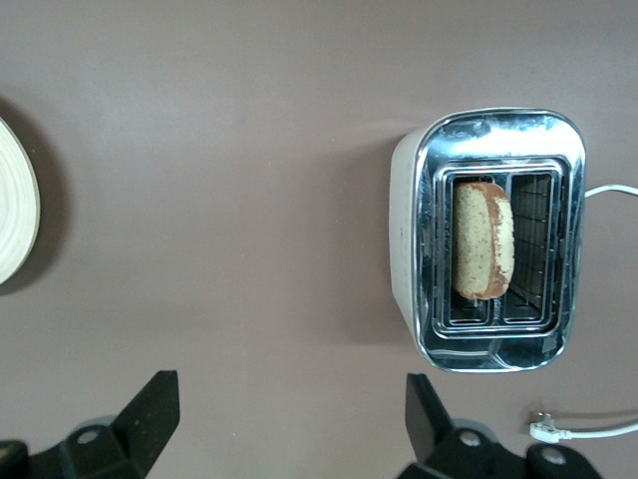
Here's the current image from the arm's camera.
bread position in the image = (x=483, y=239)
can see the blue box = Nope
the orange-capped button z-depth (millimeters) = Not visible
